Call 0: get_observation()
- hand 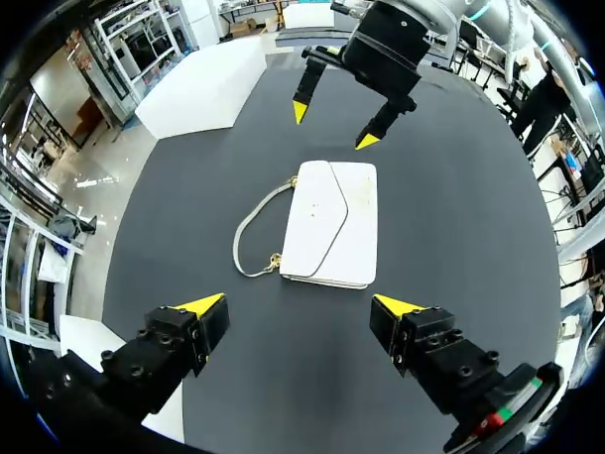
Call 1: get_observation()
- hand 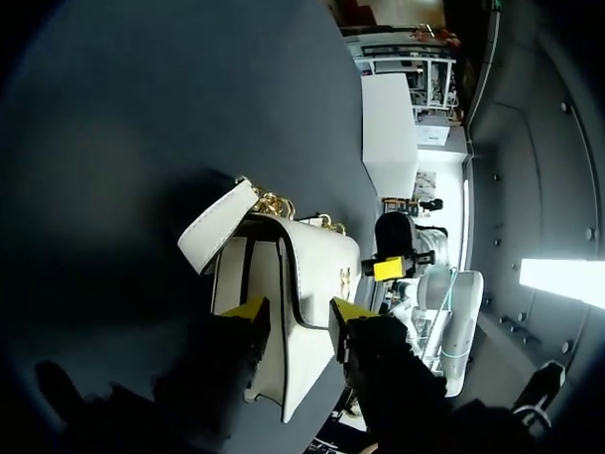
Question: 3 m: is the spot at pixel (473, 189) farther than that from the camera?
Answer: yes

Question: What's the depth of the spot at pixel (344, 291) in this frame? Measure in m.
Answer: ~0.182 m

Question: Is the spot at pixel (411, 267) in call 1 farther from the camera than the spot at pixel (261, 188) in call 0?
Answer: no

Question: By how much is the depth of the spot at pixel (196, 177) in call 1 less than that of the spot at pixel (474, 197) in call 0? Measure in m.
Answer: 0.244 m

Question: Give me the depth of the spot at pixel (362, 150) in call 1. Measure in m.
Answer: ~0.518 m

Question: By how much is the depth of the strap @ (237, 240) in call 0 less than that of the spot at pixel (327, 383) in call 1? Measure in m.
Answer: 0.089 m

